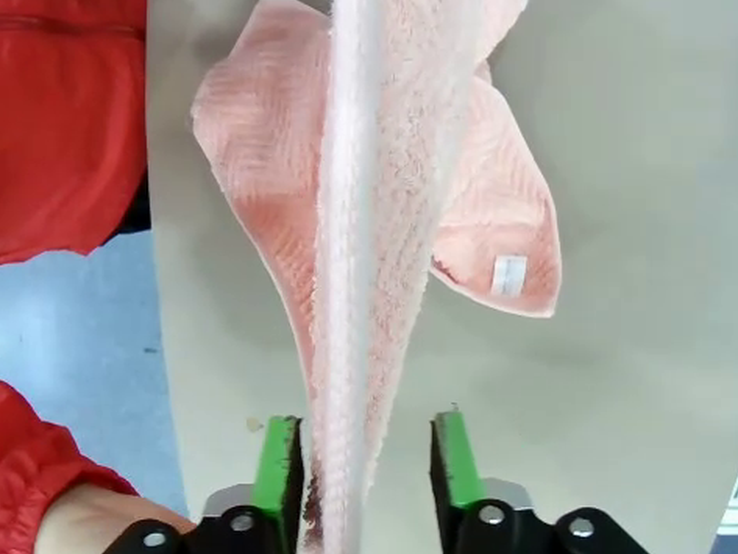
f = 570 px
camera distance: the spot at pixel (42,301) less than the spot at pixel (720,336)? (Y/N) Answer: N
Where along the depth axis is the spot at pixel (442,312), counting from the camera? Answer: ~0.482 meters
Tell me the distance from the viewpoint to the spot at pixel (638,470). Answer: ~0.473 meters
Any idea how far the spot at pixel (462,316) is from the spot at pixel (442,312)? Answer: ~0.018 meters
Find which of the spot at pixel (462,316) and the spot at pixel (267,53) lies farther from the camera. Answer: the spot at pixel (462,316)
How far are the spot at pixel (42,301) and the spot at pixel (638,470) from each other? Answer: ~1.909 meters
